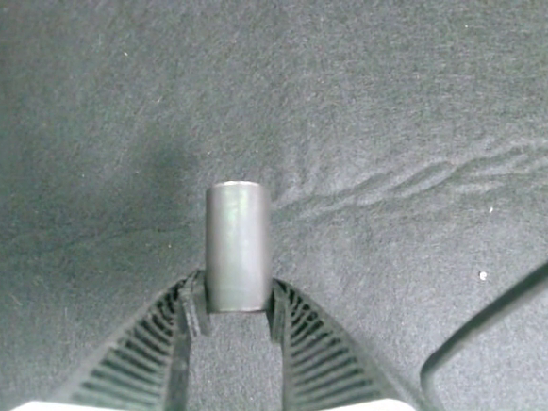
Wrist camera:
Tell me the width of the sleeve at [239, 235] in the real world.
~1.9 cm.
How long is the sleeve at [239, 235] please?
~3.9 cm.
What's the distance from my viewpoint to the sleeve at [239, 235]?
~12.6 cm.
